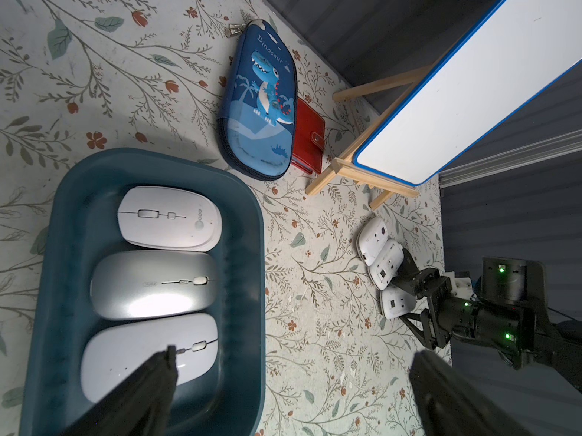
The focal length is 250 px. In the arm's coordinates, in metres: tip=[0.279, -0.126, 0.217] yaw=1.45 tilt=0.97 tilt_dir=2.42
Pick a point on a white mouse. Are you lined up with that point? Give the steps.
White mouse: at (168, 218)
Spot straight below the gripper: (165, 325)
Error right in the picture ≈ -0.014 m
Error up in the picture ≈ 0.091 m
Picture right, in the arm's axes = (cos(yaw), sin(yaw)) = (cos(1.45), sin(1.45)) = (0.121, 0.993)
Picture up, in the arm's axes = (-sin(yaw), cos(yaw)) = (-0.993, 0.121)
Move = error right × picture right + error up × picture up = -0.014 × (0.121, 0.993) + 0.091 × (-0.993, 0.121) = (-0.092, -0.003) m
Target = tip + move = (0.279, -0.126) + (-0.092, -0.003) = (0.187, -0.129) m
Distance to move = √((-0.092)² + (-0.003)²) = 0.092 m
Lined up (within 0.02 m)? 0.092 ≥ 0.02, so no
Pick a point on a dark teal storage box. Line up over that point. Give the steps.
Dark teal storage box: at (217, 405)
Spot straight below the gripper: (165, 325)
Error right in the picture ≈ 0.065 m
Error up in the picture ≈ -0.080 m
Picture right, in the arm's axes = (cos(yaw), sin(yaw)) = (cos(1.45), sin(1.45)) = (0.121, 0.993)
Picture up, in the arm's axes = (-sin(yaw), cos(yaw)) = (-0.993, 0.121)
Move = error right × picture right + error up × picture up = 0.065 × (0.121, 0.993) + (-0.080) × (-0.993, 0.121) = (0.087, 0.055) m
Target = tip + move = (0.279, -0.126) + (0.087, 0.055) = (0.366, -0.071) m
Distance to move = √(0.087² + 0.055²) = 0.103 m
Lined up before moving (within 0.02 m)? 0.103 ≥ 0.02, so no
